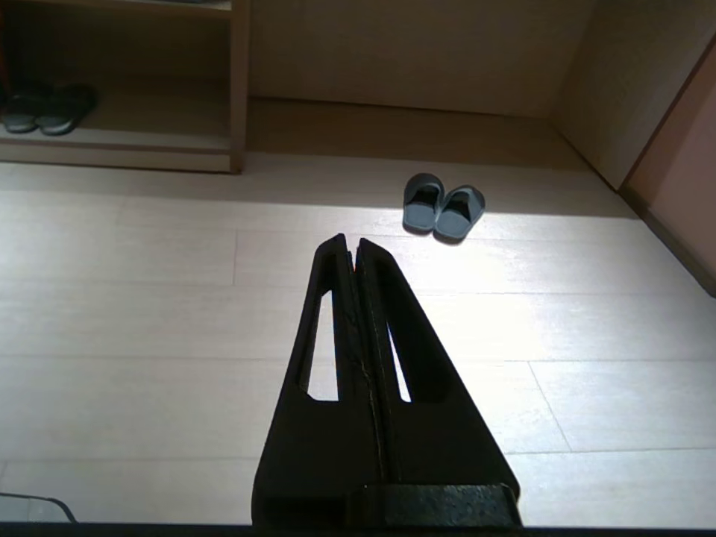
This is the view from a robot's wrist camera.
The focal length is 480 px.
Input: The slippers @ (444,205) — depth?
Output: ~135 cm
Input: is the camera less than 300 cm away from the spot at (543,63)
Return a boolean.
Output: True
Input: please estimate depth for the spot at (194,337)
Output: ~90 cm
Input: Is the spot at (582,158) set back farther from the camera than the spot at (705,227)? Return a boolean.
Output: True
